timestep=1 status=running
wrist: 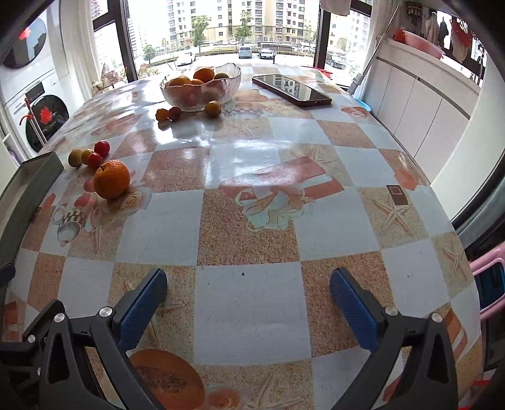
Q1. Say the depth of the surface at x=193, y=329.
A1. around 9.4 centimetres

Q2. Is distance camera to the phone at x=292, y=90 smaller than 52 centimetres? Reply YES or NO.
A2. YES

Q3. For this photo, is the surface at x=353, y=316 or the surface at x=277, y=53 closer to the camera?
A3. the surface at x=353, y=316

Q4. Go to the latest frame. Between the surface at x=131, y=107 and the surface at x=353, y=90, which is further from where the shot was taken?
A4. the surface at x=353, y=90

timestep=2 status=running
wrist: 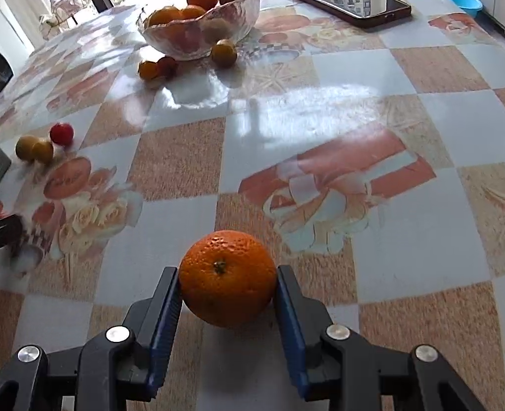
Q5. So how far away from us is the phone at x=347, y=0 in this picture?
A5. around 25.2 centimetres

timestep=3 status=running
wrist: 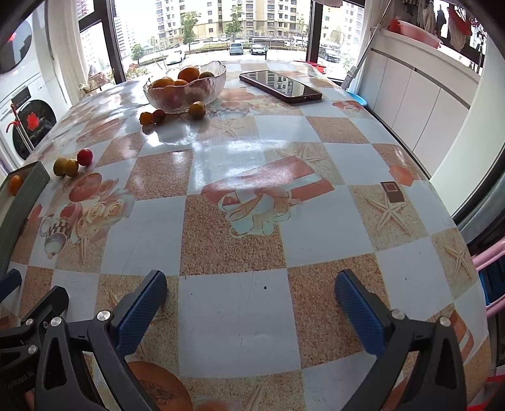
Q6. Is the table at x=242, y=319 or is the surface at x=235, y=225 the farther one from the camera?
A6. the surface at x=235, y=225

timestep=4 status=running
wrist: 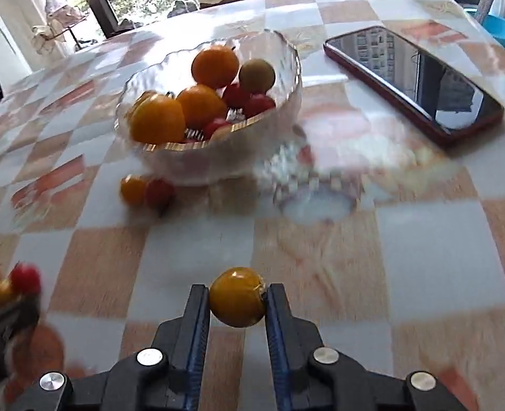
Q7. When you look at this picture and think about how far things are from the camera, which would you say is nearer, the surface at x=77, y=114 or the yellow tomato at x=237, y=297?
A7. the yellow tomato at x=237, y=297

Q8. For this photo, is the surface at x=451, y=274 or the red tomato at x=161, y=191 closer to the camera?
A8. the surface at x=451, y=274

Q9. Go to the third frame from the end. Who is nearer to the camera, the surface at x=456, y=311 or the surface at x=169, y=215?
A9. the surface at x=456, y=311

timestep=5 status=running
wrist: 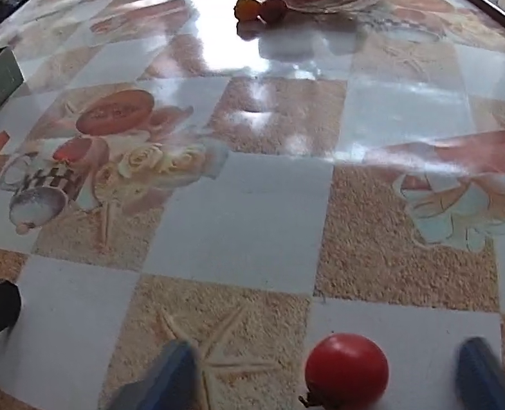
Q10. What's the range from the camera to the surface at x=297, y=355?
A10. around 11.6 centimetres

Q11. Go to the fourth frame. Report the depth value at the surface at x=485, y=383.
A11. around 9.7 centimetres

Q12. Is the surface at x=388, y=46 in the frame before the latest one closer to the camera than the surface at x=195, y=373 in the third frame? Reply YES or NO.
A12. NO

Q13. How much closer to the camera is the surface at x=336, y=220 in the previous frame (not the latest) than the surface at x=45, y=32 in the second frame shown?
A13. 102.8 centimetres

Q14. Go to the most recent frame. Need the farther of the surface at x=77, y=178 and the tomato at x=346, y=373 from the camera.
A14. the surface at x=77, y=178

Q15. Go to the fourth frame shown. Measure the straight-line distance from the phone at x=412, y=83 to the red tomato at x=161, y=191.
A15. around 19.4 centimetres

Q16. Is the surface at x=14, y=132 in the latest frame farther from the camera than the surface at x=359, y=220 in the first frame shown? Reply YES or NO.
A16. YES

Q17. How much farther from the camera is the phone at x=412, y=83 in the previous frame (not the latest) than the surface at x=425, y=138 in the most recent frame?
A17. 4.1 centimetres

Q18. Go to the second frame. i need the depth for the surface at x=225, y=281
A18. around 10.0 centimetres

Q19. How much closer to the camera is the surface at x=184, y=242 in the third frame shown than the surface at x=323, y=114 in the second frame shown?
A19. 5.4 centimetres

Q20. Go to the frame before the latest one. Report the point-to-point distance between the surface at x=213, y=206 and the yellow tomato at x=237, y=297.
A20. around 8.8 centimetres

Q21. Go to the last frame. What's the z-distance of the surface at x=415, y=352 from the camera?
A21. around 11.0 centimetres

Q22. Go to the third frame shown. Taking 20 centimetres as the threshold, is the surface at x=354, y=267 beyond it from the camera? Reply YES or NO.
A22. NO

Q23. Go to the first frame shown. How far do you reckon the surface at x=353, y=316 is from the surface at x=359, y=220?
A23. around 8.4 centimetres

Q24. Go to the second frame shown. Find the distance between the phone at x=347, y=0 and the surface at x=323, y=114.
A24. around 18.0 centimetres

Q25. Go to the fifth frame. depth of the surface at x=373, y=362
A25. around 9.3 centimetres

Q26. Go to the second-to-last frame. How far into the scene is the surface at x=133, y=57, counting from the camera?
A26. around 37.5 centimetres

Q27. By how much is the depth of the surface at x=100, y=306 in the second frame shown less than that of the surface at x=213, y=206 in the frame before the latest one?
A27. 4.9 centimetres

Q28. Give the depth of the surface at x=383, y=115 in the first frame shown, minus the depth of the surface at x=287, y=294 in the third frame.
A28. 106.1 centimetres

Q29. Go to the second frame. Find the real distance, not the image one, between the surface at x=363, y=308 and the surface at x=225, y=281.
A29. around 5.9 centimetres

